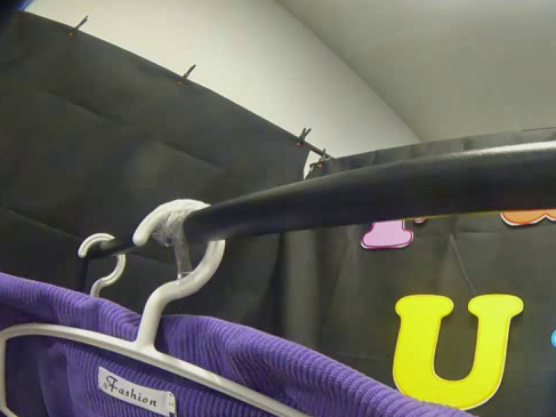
Say the depth of pixel (478, 70). (Unit: feet) No need to be exact.
Answer: ~6 ft.
Camera-to-pixel (319, 115) range, in feet? No need to be exact.
Answer: ~7 ft.
which one is more distant pixel (303, 107) or pixel (256, 286)
Answer: Pixel (303, 107).
I need the actual distance from pixel (462, 273) to pixel (256, 286), not the on-screen one. (Unit: feet) No need to be exact.
Answer: ~2 ft.
what is distance of pixel (510, 359) to the camera
(Unit: feet) No need to be exact.
Answer: ~2 ft.
Could you estimate how far pixel (258, 31) is from the camera, in feet? No need to be exact.
Answer: ~6 ft.
